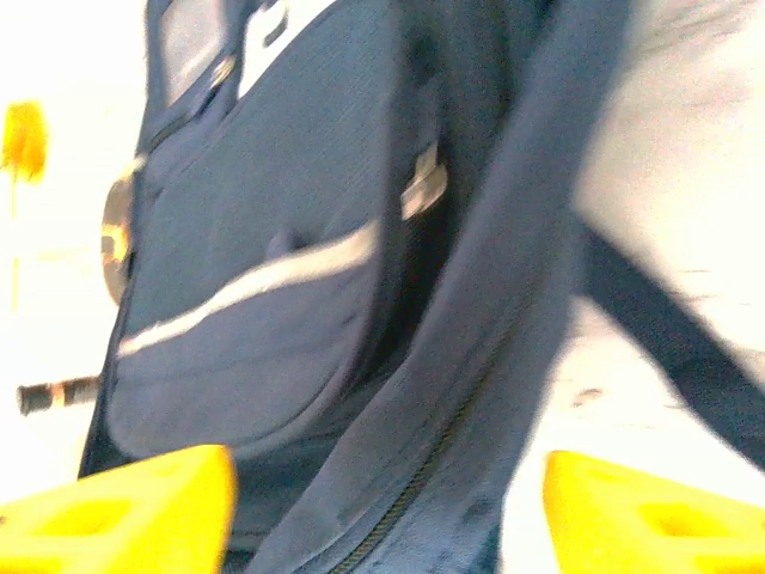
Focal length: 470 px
how much to nudge the hand left or right for the dark strap
Report lengths in inches. Digits only. Positive means right.
Answer: 4.2
Robot, how far forward along the tool axis is the dark strap from your fingertips? Report lengths in inches. Digits only.
Answer: 3.2
